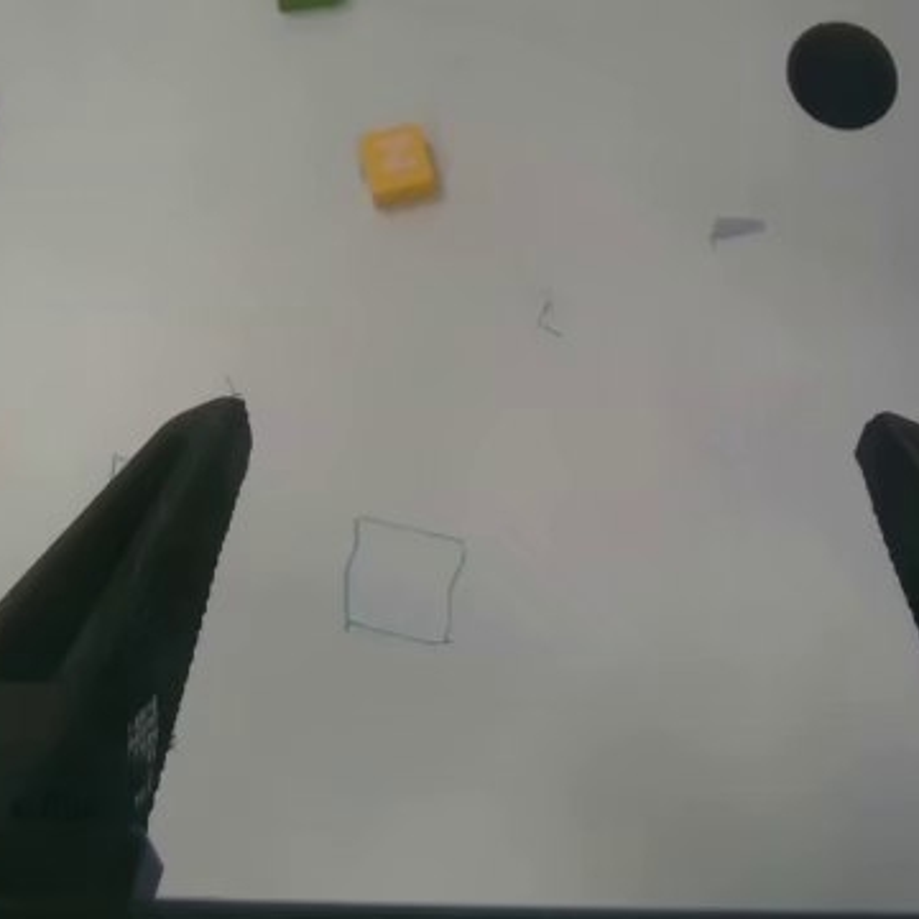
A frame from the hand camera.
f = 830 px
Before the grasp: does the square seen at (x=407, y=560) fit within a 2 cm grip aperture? no
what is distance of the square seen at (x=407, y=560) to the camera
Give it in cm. Estimated at 37.1 cm.
